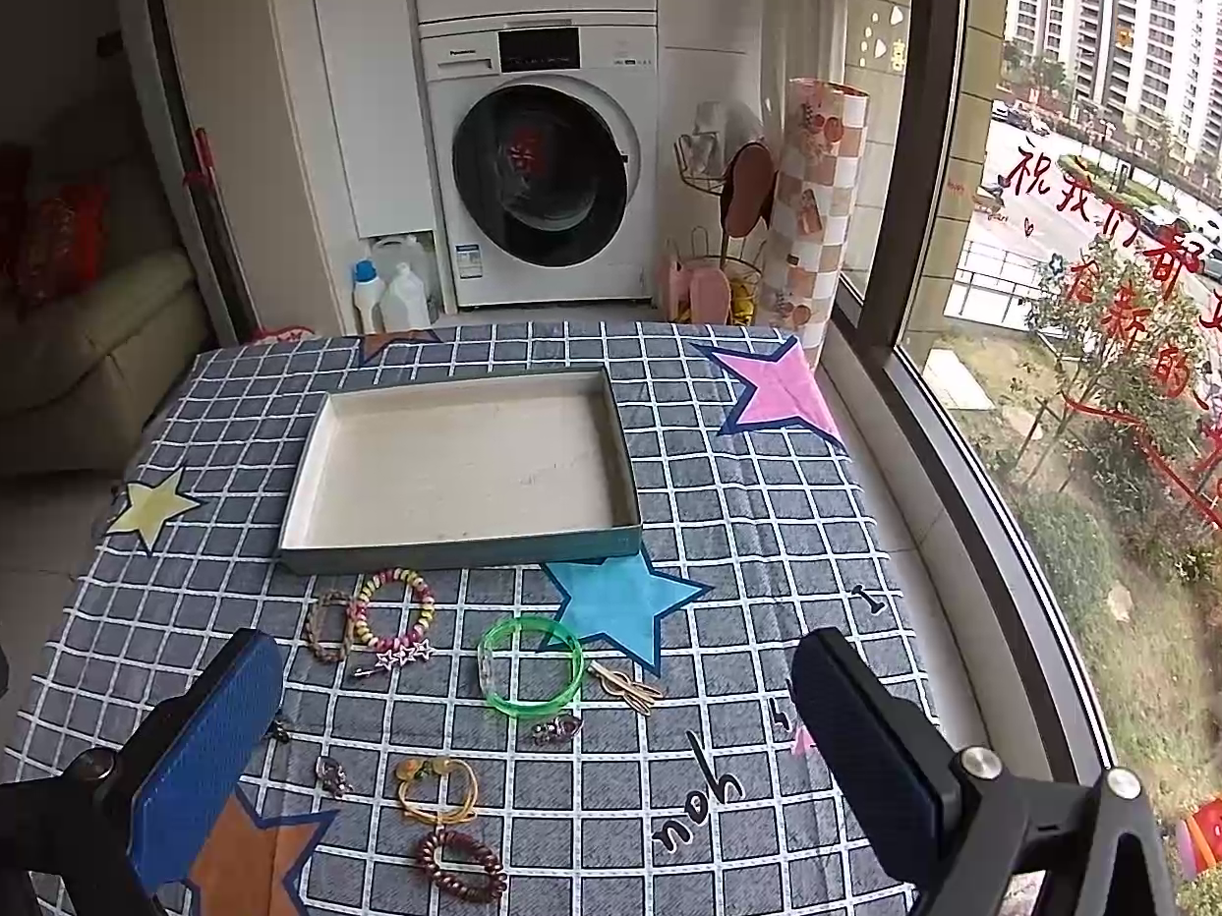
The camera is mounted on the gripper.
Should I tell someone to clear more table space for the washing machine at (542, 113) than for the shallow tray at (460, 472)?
yes
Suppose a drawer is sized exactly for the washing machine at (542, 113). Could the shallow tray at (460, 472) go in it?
yes
